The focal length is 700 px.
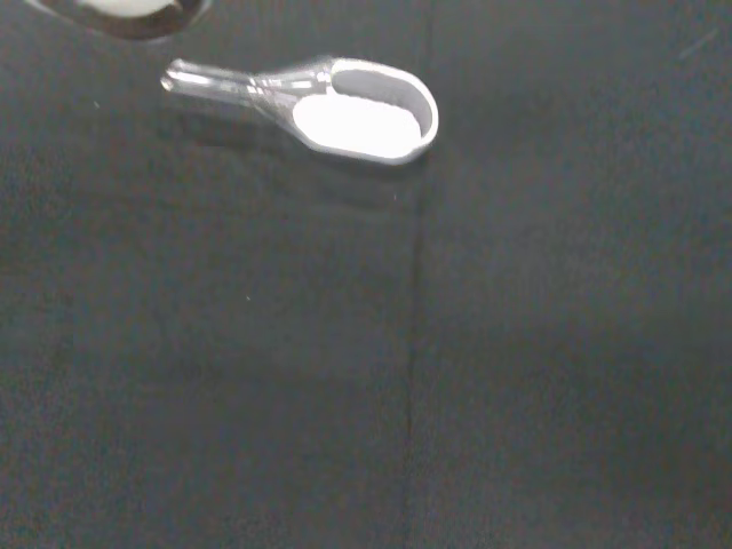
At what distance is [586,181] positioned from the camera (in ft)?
0.949

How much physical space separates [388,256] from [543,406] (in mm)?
79

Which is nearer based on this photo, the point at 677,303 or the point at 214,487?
the point at 214,487

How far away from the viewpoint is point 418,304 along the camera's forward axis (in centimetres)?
25.9

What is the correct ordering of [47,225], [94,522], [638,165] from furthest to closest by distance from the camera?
[638,165], [47,225], [94,522]

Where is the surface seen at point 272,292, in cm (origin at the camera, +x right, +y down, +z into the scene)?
(-3.5, 0.6, 25.5)

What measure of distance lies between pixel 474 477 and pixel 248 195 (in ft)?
0.436

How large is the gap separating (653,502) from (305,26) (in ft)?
0.761

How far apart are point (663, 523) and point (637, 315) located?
7.5 cm

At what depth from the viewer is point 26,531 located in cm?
21.8

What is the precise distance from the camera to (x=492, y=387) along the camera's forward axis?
250 mm

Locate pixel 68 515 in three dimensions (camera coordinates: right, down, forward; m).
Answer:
(-0.094, 0.075, 0.221)

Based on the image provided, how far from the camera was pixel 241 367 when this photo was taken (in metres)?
0.243

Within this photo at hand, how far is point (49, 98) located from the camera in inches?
10.85

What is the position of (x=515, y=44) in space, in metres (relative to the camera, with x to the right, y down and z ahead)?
(0.065, -0.103, 0.313)

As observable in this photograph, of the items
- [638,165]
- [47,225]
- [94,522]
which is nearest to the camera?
[94,522]

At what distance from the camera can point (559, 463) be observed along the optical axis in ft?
0.799

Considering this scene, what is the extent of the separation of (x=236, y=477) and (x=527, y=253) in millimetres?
136

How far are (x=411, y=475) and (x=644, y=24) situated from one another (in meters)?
0.234

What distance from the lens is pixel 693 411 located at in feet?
0.844

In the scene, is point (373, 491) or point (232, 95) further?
point (232, 95)

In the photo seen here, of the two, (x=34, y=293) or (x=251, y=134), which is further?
(x=251, y=134)

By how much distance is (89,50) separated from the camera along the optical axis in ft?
0.939
